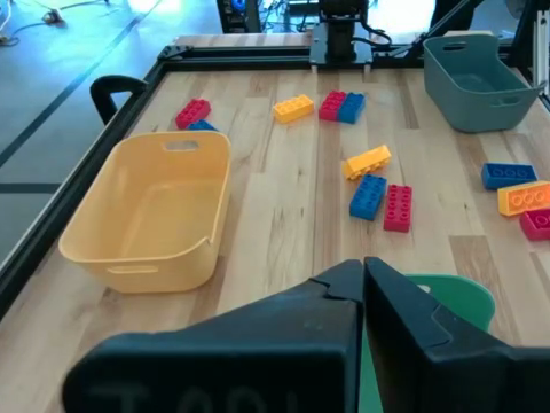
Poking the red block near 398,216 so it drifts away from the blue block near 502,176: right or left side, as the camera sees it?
right
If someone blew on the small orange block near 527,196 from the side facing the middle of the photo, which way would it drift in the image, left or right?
right
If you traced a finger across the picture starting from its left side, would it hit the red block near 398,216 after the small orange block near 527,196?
no
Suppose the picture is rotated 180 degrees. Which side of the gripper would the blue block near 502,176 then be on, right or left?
left
